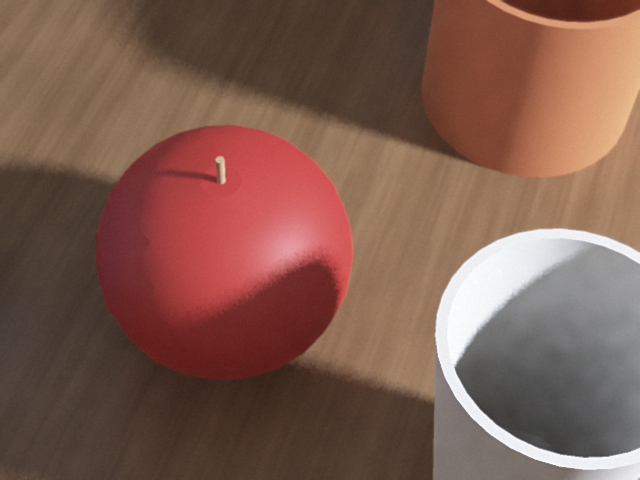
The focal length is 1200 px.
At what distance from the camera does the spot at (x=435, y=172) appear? about 459mm
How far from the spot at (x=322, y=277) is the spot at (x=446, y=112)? about 120mm
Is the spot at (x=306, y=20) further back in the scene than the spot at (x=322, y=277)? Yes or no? yes
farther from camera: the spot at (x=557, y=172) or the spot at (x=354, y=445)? the spot at (x=557, y=172)
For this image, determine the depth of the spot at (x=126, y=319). about 367mm
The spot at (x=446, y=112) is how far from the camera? about 456mm
